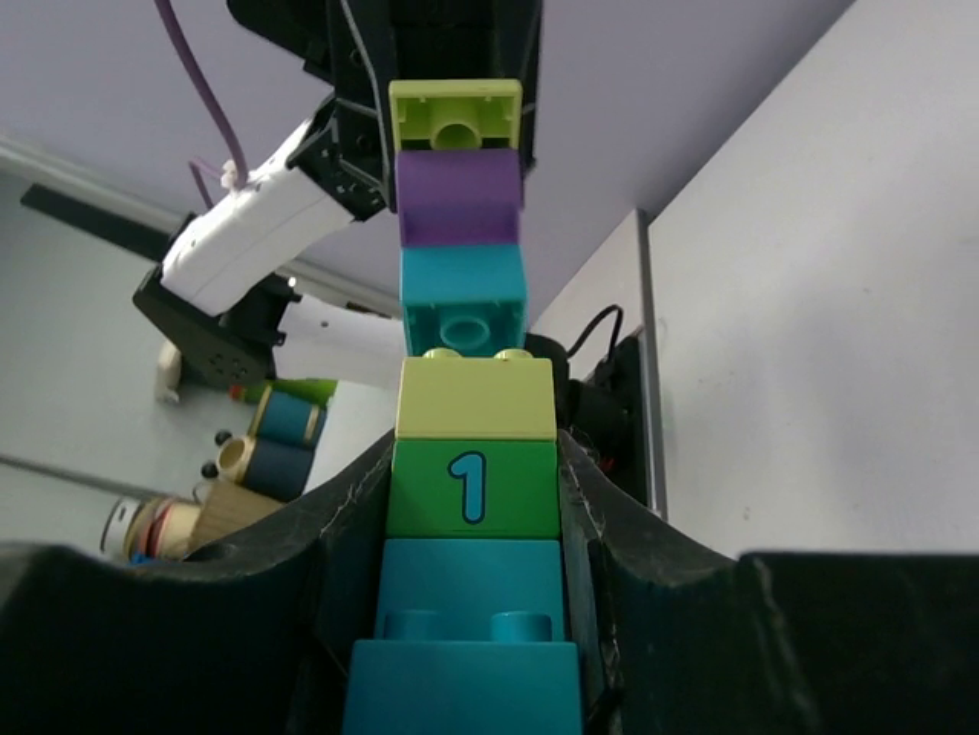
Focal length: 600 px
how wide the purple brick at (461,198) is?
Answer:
3.1 centimetres
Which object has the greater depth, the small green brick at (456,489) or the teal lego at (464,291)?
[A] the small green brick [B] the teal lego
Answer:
B
